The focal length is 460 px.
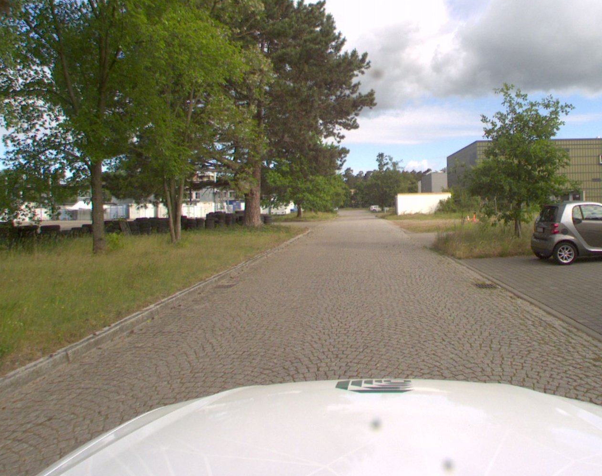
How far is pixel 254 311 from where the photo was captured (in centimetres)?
728

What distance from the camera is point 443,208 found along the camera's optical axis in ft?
165

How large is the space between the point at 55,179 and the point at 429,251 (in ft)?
38.6

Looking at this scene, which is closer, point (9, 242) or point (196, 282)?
point (196, 282)

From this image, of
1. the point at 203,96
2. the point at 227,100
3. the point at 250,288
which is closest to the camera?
the point at 250,288

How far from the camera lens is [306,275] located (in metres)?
10.8

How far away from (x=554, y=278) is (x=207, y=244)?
1132 cm

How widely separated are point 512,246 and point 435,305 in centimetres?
764

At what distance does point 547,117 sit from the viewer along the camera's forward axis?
13.9 meters

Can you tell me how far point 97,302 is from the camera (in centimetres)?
737

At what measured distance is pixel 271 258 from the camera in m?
15.2

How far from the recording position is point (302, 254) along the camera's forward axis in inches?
613

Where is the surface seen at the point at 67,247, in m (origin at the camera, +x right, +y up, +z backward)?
(-6.61, -0.22, -14.60)

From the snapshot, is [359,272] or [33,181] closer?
[359,272]

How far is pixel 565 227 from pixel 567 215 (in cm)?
31

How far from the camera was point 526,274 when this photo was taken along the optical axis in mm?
9788

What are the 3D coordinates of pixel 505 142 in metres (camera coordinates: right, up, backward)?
(6.61, 3.02, -13.90)

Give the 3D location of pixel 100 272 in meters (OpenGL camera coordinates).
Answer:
(-3.97, -0.66, -10.20)

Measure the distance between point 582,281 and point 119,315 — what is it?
810 centimetres

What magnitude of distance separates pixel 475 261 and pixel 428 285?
170 inches

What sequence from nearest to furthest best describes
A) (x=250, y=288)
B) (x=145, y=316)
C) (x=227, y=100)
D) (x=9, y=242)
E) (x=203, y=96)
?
(x=145, y=316)
(x=250, y=288)
(x=203, y=96)
(x=227, y=100)
(x=9, y=242)

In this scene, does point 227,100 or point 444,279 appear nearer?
point 444,279

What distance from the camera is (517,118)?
14241 mm
